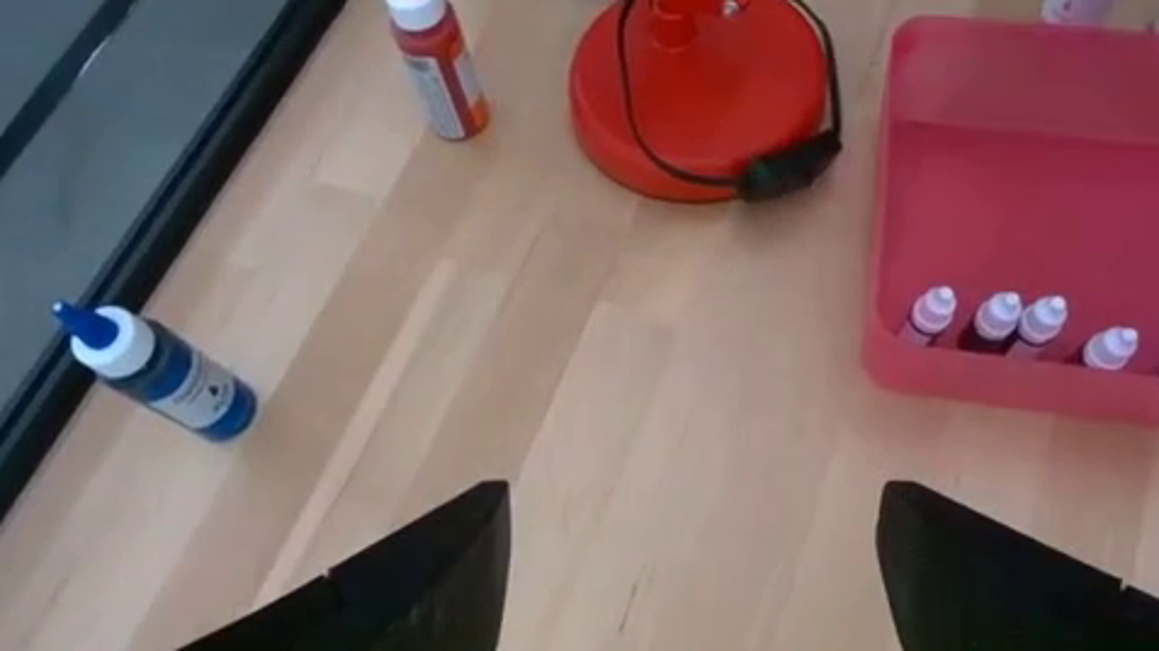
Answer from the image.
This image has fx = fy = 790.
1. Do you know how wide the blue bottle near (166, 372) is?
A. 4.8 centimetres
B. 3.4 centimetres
B.
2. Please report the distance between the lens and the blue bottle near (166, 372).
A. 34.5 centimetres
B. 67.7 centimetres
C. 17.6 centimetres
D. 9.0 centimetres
A.
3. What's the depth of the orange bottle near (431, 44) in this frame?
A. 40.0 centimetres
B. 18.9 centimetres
A.
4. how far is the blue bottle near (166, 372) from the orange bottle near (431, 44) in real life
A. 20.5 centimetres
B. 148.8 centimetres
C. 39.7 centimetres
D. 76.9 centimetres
A.
